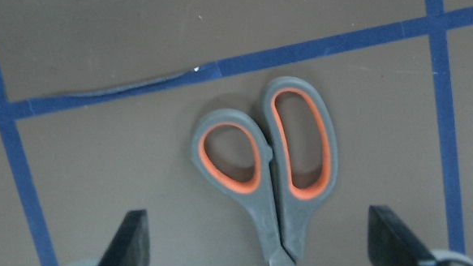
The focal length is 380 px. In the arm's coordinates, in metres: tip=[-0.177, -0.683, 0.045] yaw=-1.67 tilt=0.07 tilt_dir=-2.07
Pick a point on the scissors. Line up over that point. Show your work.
Scissors: pixel (279, 207)
Going straight down, the gripper lands at: (243, 171)
Error right in the image ~ 0.020 m
Error up in the image ~ -0.021 m
Image right, in the arm's axes = (cos(yaw), sin(yaw)) = (cos(-1.67), sin(-1.67)) = (-0.099, -0.995)
Image up, in the arm's axes = (-sin(yaw), cos(yaw)) = (0.995, -0.099)
Move = error right * image right + error up * image up = 0.020 * (-0.099, -0.995) + (-0.021) * (0.995, -0.099) = (-0.023, -0.018) m
Target = tip + move = (-0.177, -0.683) + (-0.023, -0.018) = (-0.200, -0.701) m
Distance to move = sqrt((-0.023)**2 + (-0.018)**2) = 0.029 m
Lined up to begin with (within 0.02 m)? 0.029 >= 0.02, so no
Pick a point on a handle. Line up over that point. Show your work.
Handle: pixel (299, 203)
Going straight down, the gripper lands at: (243, 171)
Error right in the image ~ 0.031 m
Error up in the image ~ -0.018 m
Image right, in the arm's axes = (cos(yaw), sin(yaw)) = (cos(-1.67), sin(-1.67)) = (-0.099, -0.995)
Image up, in the arm's axes = (-sin(yaw), cos(yaw)) = (0.995, -0.099)
Move = error right * image right + error up * image up = 0.031 * (-0.099, -0.995) + (-0.018) * (0.995, -0.099) = (-0.021, -0.029) m
Target = tip + move = (-0.177, -0.683) + (-0.021, -0.029) = (-0.198, -0.712) m
Distance to move = sqrt((-0.021)**2 + (-0.029)**2) = 0.036 m
Lined up to begin with (within 0.02 m)? 0.036 >= 0.02, so no
